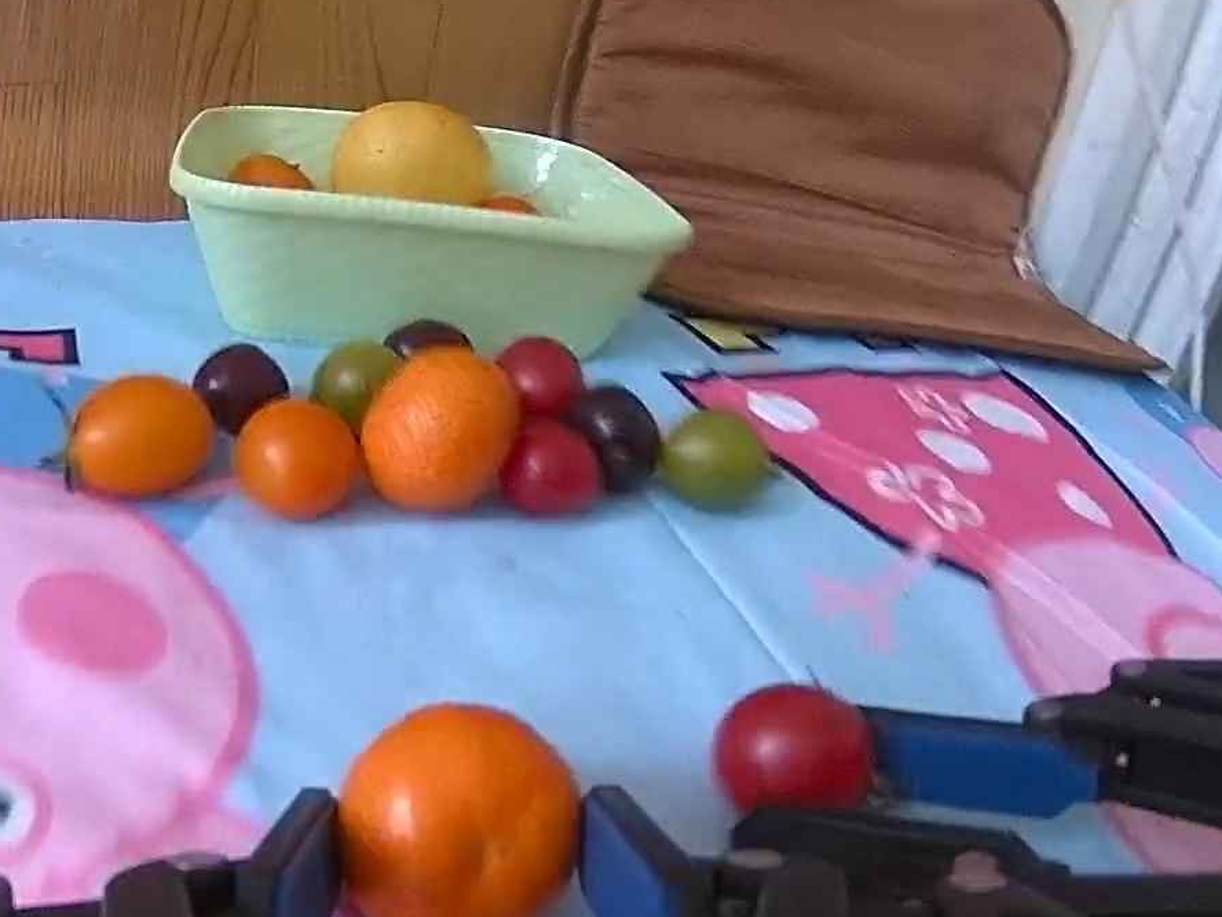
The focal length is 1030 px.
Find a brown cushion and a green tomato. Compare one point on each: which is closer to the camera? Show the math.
Brown cushion: pixel (834, 86), depth: about 50.2 cm
Green tomato: pixel (712, 453), depth: about 26.3 cm
Comparison: 26.3 < 50.2
Closer to the camera: green tomato
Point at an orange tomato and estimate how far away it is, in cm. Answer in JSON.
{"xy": [460, 813], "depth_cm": 13.7}
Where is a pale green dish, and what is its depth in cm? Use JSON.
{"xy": [314, 266], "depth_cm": 29.5}
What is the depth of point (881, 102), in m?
0.517
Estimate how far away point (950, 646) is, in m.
0.246
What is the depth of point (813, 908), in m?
0.089
